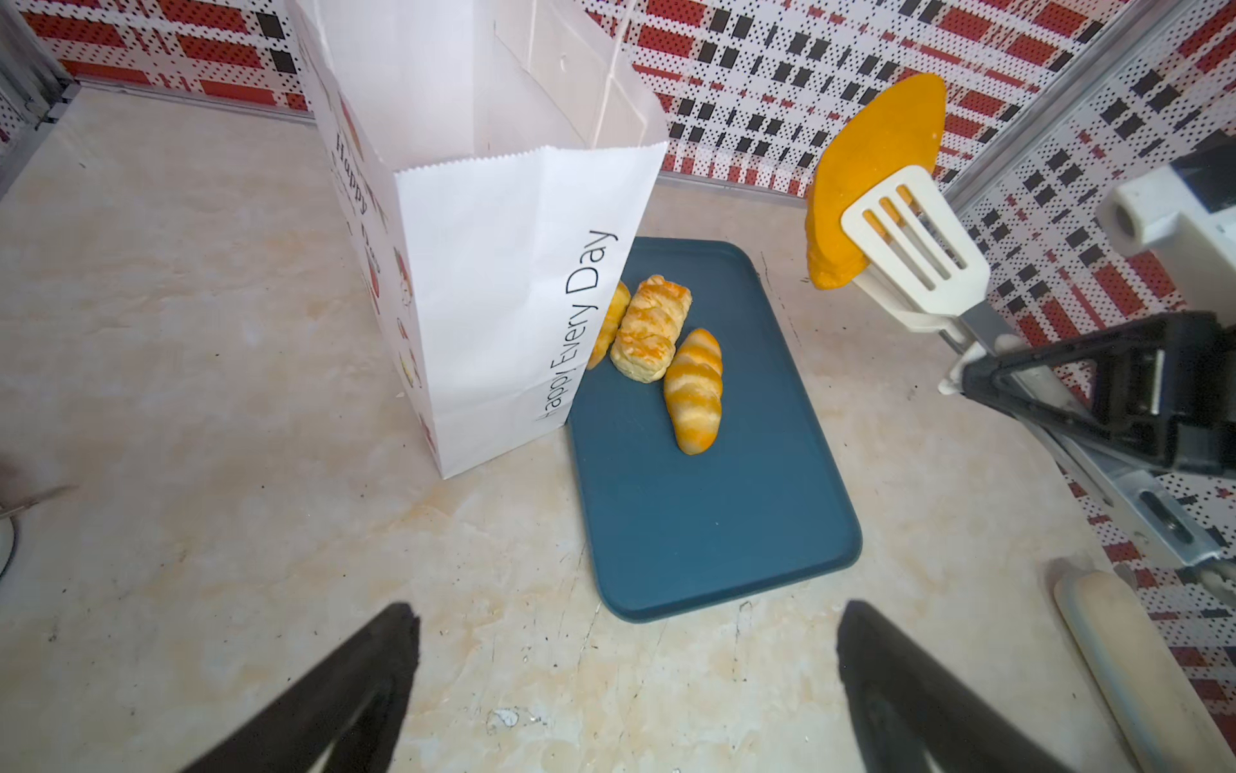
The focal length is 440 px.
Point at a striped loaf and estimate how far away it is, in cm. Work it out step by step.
Position in the image: (696, 392)
Opposite edges: (693, 330), (693, 455)
Apparent size = 455 − 330 = 125 px
Actual size ≈ 12.2 cm
Depth = focal length × actual size / apparent size = 440 × 12.2 / 125 = 42.9 cm
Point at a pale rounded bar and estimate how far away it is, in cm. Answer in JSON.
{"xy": [1123, 663], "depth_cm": 41.1}
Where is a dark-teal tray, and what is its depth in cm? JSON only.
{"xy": [702, 522], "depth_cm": 39.4}
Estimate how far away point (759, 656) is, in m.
0.360
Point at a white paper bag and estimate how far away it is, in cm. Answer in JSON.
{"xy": [508, 267], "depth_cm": 19.4}
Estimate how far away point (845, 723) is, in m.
0.354
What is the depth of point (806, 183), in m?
0.711
